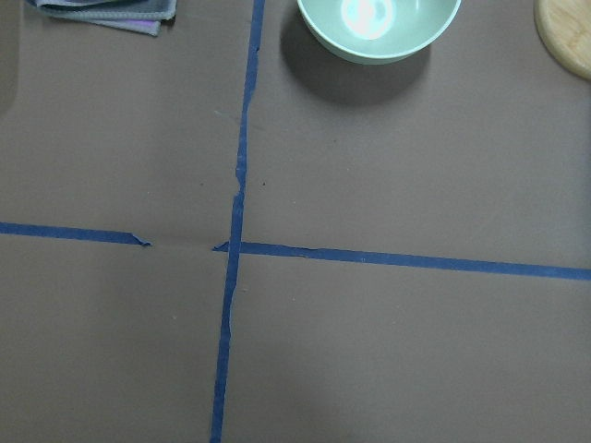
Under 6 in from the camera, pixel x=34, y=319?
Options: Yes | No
No
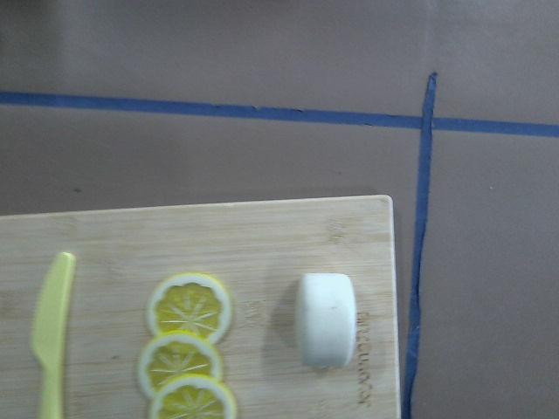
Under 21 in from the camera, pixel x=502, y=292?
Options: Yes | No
Yes
